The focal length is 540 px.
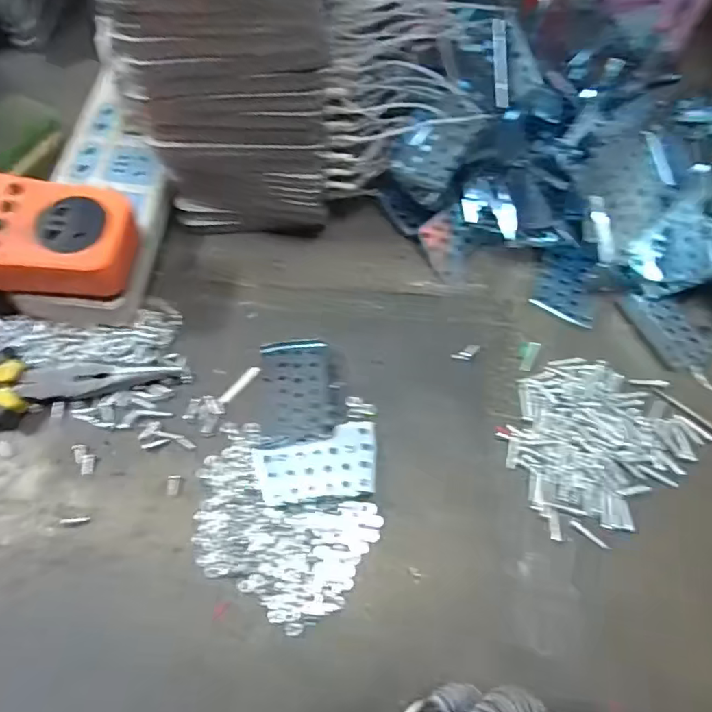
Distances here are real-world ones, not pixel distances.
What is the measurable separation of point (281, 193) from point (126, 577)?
0.836 ft

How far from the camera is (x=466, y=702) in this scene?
240 millimetres

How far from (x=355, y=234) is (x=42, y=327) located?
22.7 cm

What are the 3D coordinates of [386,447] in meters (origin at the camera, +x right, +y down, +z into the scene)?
(0.019, 0.056, 0.334)

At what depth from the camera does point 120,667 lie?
284mm

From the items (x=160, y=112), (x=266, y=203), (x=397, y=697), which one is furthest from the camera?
(x=266, y=203)

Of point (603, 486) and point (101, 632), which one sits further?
point (603, 486)

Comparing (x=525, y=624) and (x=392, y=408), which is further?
(x=392, y=408)

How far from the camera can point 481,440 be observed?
1.110 feet

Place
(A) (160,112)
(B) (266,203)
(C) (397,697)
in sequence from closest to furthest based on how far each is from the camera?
(C) (397,697) < (A) (160,112) < (B) (266,203)

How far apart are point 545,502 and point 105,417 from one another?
274 mm

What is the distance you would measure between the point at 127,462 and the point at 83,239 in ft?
0.443

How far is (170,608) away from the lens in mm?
296

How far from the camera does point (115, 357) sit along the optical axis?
1.151 feet

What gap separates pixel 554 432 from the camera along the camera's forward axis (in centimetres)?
33.8

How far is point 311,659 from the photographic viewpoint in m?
0.288

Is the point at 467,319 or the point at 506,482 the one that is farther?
the point at 467,319

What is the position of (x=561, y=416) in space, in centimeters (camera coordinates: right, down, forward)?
(13.0, 3.9, 34.2)

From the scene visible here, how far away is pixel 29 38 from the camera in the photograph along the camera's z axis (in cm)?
47.8

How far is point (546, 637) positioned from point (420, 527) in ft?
0.286

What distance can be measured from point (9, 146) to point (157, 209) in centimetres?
14.4

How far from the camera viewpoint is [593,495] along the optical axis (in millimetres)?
323

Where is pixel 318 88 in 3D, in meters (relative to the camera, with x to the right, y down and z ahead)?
(-0.021, -0.151, 0.305)
